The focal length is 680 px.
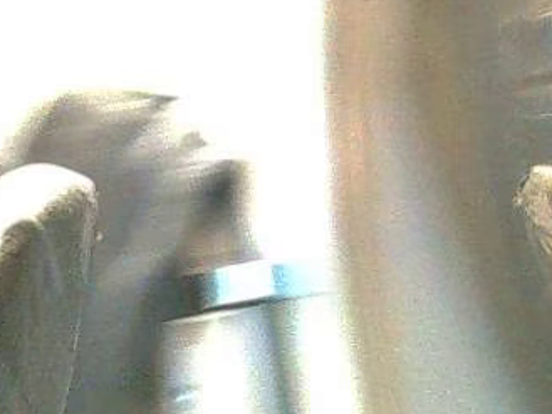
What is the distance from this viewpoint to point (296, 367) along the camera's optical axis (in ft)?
0.950

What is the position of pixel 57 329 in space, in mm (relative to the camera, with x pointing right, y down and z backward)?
(-25, 14, -79)

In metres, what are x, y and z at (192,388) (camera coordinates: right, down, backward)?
(-0.036, 0.079, -0.297)

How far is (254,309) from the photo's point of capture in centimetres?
29.8

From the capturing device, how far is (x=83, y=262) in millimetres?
90

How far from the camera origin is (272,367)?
0.291m

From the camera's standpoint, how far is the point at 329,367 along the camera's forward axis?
0.939 feet

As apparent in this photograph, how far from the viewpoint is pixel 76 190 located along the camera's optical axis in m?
0.089

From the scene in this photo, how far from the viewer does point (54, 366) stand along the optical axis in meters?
0.077

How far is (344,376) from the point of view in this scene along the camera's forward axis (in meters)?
0.284

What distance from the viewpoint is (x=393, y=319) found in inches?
11.15
